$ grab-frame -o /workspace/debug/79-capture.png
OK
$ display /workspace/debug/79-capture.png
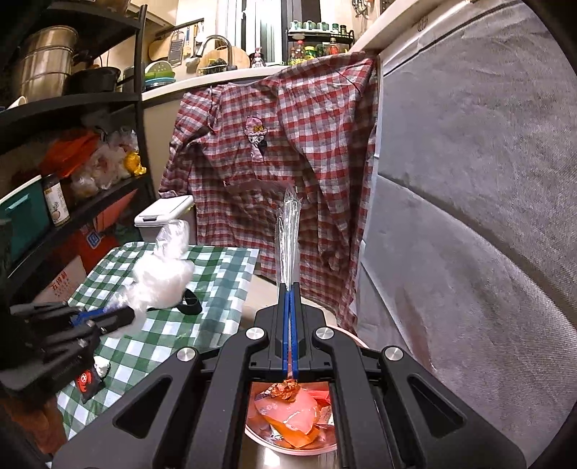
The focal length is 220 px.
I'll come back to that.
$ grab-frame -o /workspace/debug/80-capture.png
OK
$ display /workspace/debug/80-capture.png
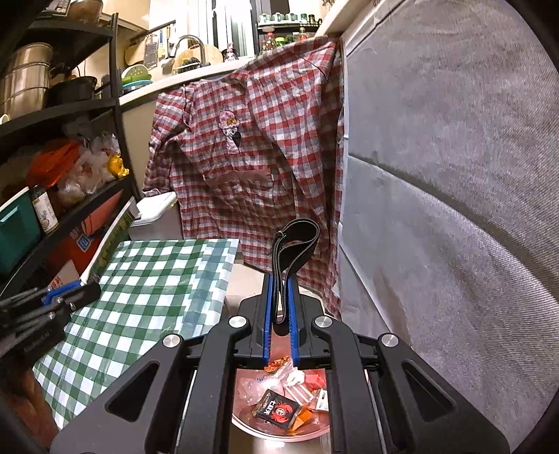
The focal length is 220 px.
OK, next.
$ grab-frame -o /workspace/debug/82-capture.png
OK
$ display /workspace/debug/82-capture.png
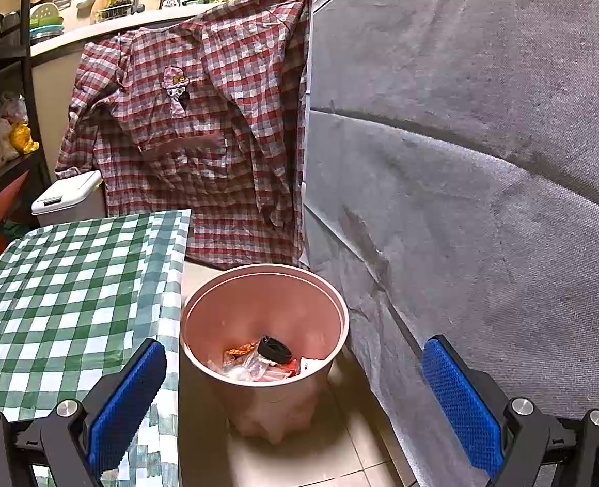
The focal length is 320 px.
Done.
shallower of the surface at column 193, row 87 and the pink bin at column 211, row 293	the pink bin at column 211, row 293
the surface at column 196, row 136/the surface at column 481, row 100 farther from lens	the surface at column 196, row 136
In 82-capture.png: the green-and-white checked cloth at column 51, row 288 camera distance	42.2 centimeters
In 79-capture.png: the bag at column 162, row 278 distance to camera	17.3 centimeters
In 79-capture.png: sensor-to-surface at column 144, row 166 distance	78.8 centimeters
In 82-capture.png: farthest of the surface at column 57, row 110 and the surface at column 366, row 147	the surface at column 57, row 110
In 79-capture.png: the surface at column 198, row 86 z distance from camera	66.4 centimeters
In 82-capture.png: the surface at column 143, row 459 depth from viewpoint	21.9 centimeters
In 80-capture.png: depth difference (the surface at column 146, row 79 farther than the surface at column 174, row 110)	23.1 centimeters
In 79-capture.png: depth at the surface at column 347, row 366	6.1 centimeters
